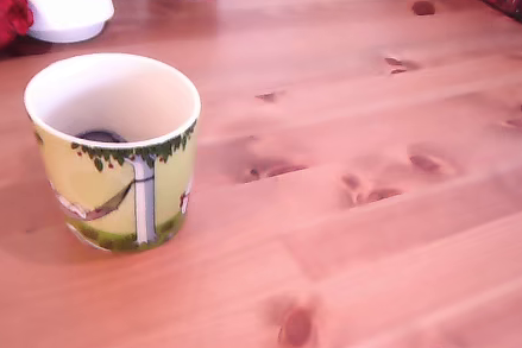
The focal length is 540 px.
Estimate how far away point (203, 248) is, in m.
0.319
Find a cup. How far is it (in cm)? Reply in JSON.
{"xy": [115, 147], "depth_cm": 24.5}
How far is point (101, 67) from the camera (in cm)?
29.3
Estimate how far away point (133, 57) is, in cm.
29.5
